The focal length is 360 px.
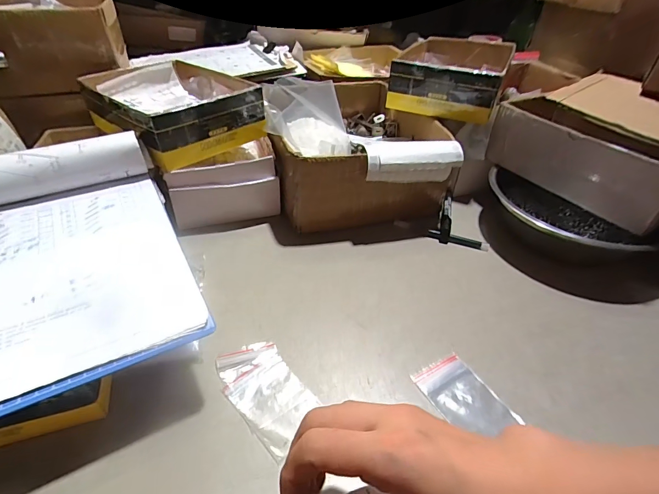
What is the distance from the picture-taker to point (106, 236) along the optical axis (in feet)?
1.27

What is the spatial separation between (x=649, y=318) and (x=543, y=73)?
2.855ft

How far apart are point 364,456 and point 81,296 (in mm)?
282

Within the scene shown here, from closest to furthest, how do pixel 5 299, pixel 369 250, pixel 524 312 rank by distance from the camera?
1. pixel 5 299
2. pixel 524 312
3. pixel 369 250

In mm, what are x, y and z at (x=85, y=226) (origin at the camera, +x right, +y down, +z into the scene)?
(-267, -22, 396)

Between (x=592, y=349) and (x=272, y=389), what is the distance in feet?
1.14

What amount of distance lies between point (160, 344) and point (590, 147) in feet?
1.88

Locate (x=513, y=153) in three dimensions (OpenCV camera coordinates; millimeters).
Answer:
(297, -150, 584)

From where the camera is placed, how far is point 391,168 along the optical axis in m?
0.50

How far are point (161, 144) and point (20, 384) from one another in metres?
0.31

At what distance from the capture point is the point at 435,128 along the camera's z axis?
0.61 metres

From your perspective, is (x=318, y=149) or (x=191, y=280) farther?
(x=318, y=149)

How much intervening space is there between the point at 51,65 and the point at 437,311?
28.01 inches

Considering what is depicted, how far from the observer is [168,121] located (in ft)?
1.50

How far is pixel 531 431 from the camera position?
0.23 metres

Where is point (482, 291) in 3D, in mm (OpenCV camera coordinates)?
(202, 58, 477)

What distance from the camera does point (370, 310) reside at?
1.419 feet

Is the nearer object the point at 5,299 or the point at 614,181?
the point at 5,299

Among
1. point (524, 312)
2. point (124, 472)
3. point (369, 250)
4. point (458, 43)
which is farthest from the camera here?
point (458, 43)

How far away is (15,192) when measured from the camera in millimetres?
408

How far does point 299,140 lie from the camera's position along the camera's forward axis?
0.57 meters

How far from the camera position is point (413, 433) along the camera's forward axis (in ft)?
0.64
